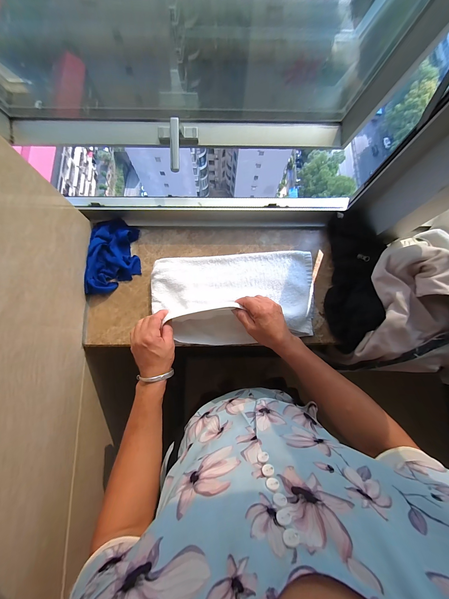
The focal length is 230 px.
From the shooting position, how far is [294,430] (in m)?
0.315

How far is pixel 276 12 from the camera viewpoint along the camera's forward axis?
564 millimetres

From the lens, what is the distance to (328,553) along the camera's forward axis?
0.550 ft

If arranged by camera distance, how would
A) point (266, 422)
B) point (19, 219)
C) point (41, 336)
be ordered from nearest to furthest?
point (266, 422), point (19, 219), point (41, 336)

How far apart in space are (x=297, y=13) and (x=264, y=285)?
0.685 m

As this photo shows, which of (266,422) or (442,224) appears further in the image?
(442,224)

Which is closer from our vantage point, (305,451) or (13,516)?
(305,451)

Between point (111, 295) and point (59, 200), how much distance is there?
0.229 meters

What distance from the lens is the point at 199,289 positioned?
1.769 ft

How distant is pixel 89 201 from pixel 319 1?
73.8 centimetres

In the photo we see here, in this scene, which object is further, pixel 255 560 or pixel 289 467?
pixel 289 467

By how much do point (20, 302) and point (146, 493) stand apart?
0.375 m

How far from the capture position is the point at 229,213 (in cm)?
59.5

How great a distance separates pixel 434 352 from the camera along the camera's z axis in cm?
46.1

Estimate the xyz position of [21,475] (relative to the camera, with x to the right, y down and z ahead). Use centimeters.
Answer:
(-34.0, 29.5, 38.0)

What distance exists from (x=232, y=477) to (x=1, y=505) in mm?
382

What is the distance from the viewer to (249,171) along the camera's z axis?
62.0cm

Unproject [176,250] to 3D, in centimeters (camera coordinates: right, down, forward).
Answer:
(-12.5, -12.9, 59.3)

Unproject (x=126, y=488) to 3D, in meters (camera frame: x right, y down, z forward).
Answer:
(-0.150, 0.290, 0.348)

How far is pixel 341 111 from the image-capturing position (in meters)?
0.594

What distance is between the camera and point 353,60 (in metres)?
0.602

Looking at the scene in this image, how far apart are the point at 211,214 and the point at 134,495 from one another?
1.944ft

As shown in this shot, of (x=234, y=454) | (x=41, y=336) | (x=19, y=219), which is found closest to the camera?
(x=234, y=454)
